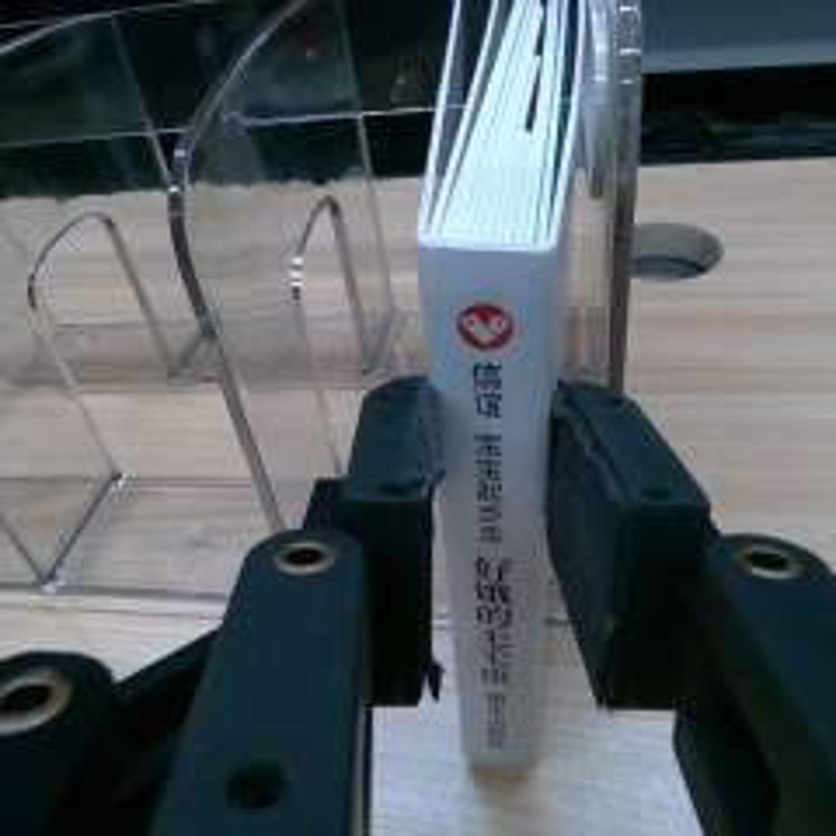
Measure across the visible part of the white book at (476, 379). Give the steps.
Real span ≈ 1.6 cm
Edges: (429, 376), (554, 384)
Span in the image = √((554 - 429)² + (384 - 376)²) = 125 px
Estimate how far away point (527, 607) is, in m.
0.128
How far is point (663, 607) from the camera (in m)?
0.078
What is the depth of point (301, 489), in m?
0.197
